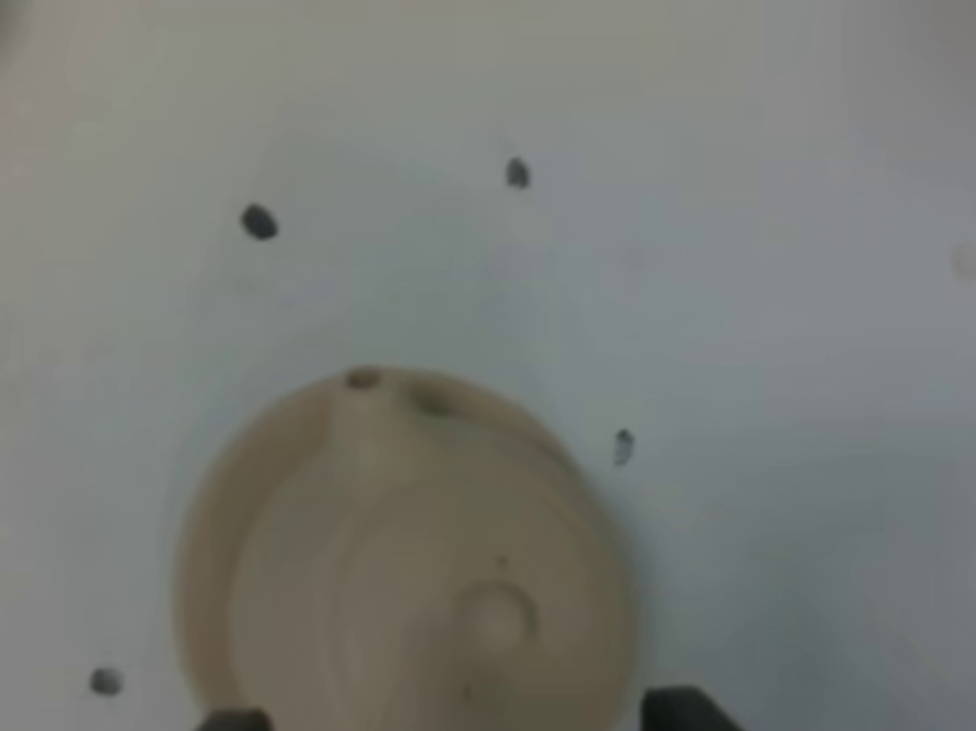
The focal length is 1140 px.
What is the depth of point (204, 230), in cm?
27.6
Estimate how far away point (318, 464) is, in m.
0.232
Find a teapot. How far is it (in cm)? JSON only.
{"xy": [405, 583], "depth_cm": 21.8}
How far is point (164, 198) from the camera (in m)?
0.273
